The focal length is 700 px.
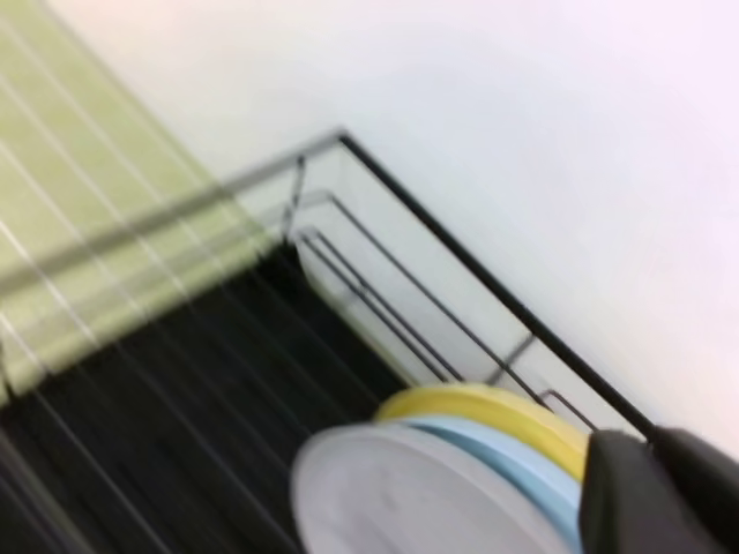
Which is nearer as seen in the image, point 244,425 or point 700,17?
point 700,17

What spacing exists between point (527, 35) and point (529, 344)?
21.0 centimetres

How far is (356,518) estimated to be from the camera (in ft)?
1.392

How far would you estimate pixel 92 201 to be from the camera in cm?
60.6

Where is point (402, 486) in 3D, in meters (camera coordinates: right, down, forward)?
(0.025, 0.104, 0.387)

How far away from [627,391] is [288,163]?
0.306 meters

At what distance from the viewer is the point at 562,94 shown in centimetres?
39.5

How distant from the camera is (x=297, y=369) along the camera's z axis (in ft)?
1.775

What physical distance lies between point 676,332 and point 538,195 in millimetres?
116

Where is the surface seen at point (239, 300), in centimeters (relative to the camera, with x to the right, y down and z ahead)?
(-9.5, 0.3, 56.9)

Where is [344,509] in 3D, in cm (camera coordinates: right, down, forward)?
(-0.7, 12.8, 42.6)

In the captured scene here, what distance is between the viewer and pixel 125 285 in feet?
1.843

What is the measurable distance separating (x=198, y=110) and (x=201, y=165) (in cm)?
5.6

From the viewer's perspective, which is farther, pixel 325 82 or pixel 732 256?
pixel 325 82

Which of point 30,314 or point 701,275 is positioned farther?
point 30,314

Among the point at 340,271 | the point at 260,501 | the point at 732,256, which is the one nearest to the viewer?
the point at 732,256

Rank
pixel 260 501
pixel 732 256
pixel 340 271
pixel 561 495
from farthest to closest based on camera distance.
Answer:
pixel 340 271, pixel 260 501, pixel 732 256, pixel 561 495

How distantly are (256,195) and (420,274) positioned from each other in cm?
17.7

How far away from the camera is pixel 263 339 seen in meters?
0.550

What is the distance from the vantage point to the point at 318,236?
23.90 inches

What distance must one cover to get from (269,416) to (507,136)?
254 mm

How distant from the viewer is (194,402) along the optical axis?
19.75 inches

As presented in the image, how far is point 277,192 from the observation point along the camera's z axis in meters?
0.610
